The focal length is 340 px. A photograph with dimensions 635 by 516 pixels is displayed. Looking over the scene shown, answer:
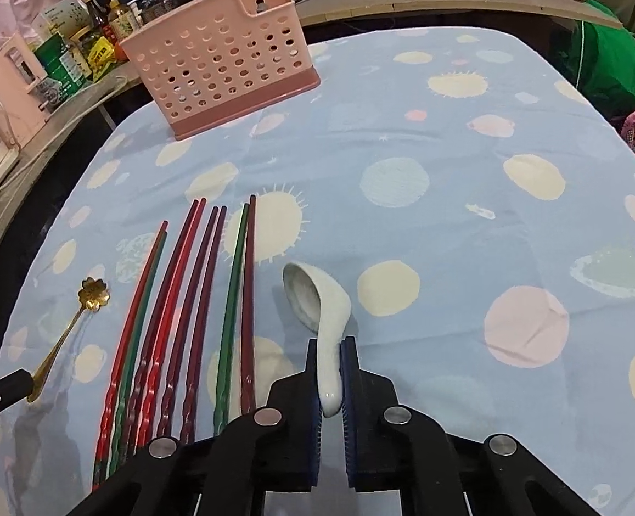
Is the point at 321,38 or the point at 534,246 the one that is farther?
the point at 321,38

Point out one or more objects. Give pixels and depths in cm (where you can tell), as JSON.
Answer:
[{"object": "blue cloth", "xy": [440, 171], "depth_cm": 22.4}, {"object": "white ceramic spoon", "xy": [316, 301]}, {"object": "gold spoon", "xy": [94, 295], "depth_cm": 24.7}]

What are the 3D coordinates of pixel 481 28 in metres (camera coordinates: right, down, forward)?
(0.245, -0.354, 0.389)

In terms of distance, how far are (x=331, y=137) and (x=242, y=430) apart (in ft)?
0.836

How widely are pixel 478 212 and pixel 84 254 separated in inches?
14.32

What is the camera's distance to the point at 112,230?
0.304 m

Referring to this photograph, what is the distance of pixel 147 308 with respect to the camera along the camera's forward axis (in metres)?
0.230

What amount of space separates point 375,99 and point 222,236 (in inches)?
7.68

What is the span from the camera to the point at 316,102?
32.6 cm

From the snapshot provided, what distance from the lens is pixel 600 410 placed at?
0.363 ft

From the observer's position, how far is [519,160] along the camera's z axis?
211mm

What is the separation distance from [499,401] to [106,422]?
24.1 cm

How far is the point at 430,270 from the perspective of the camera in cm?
18.4

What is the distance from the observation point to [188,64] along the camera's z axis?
0.982 feet

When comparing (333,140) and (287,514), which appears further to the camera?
(333,140)

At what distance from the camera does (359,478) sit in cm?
6.2

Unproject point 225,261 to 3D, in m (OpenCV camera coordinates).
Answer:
(-0.065, 0.002, 0.232)
